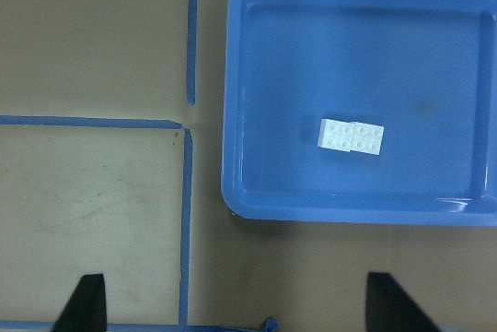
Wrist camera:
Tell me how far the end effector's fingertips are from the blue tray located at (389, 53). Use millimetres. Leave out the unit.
411
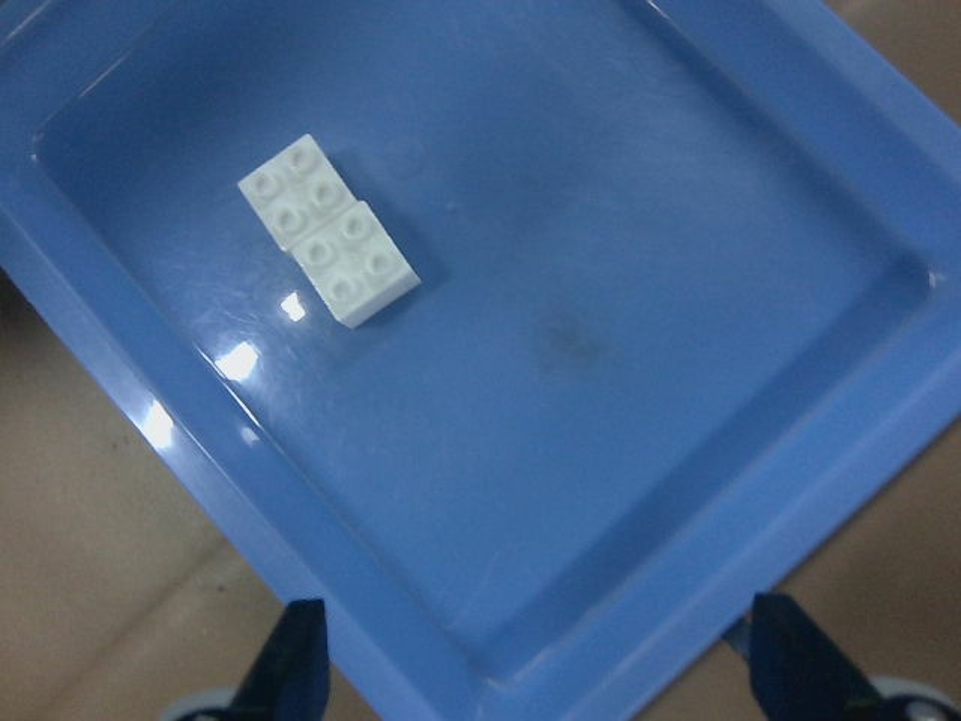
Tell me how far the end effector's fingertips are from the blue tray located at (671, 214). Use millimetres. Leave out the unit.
157
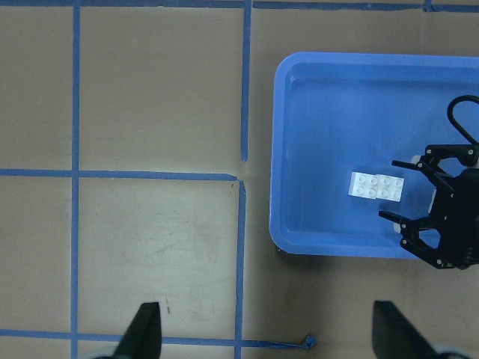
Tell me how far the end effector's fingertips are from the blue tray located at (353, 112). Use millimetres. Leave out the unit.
386
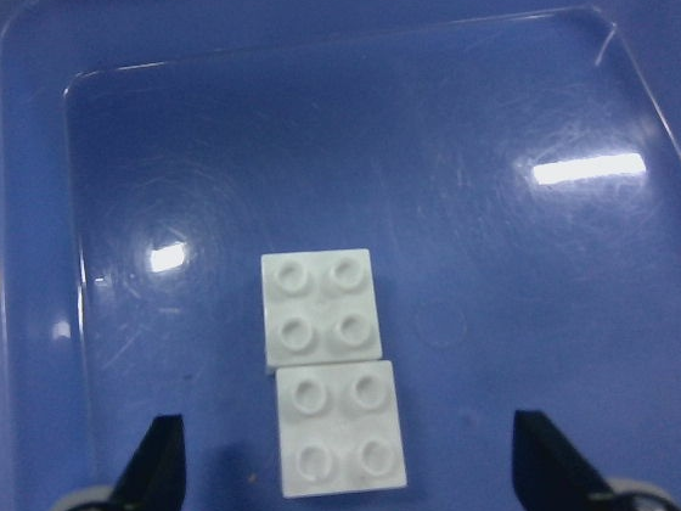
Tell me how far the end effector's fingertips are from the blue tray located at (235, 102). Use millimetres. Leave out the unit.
118
